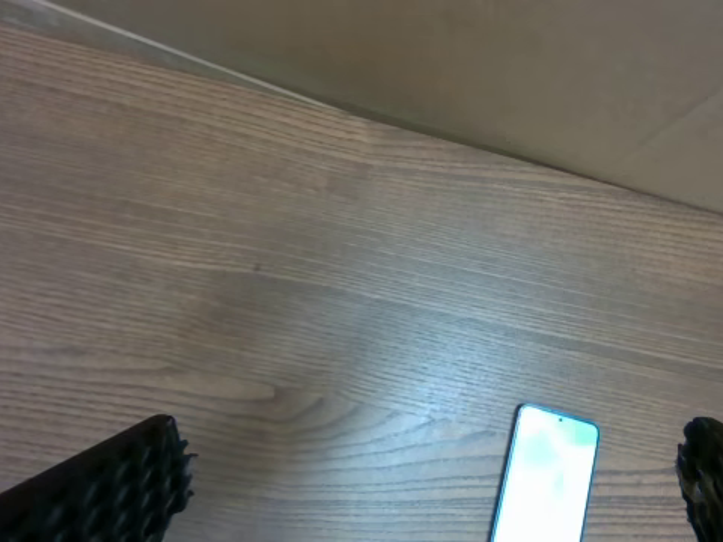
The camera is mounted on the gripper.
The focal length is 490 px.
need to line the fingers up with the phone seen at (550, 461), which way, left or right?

right

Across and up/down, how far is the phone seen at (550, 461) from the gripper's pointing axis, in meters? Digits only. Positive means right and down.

0.110, 0.252

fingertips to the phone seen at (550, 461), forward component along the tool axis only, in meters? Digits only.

0.228

